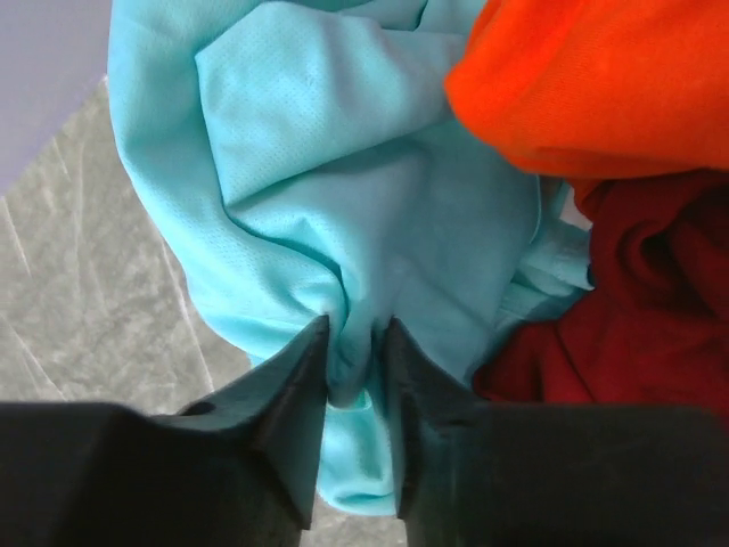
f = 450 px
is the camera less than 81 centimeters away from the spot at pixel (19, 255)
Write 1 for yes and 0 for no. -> 1
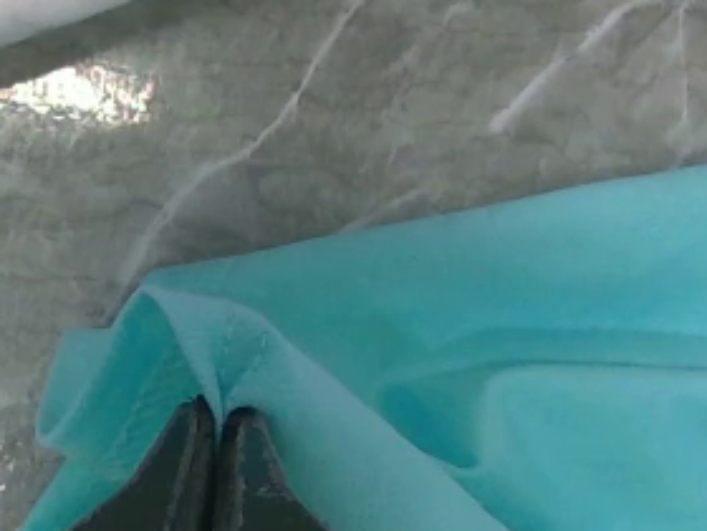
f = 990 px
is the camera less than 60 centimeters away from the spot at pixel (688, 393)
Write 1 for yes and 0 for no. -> 1
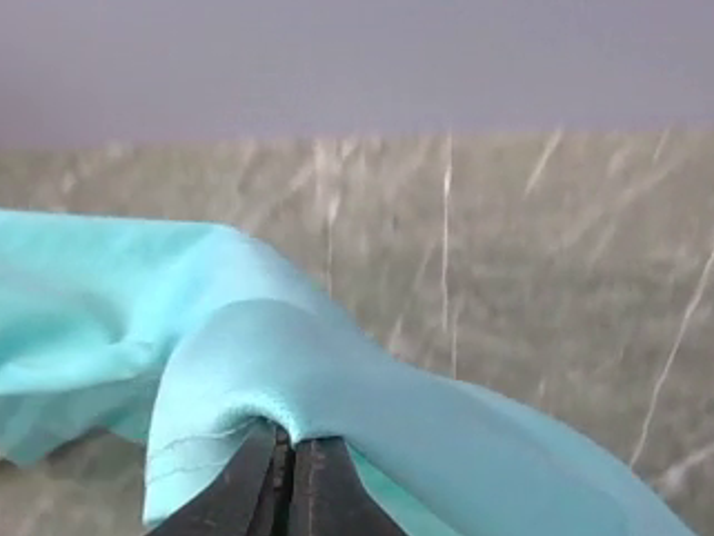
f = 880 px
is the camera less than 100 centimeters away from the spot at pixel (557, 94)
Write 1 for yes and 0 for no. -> 1
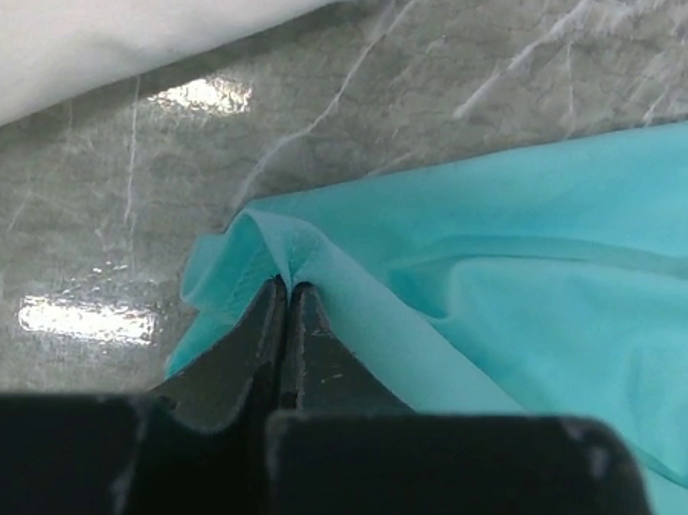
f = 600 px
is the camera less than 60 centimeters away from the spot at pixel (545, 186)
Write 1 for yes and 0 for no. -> 1
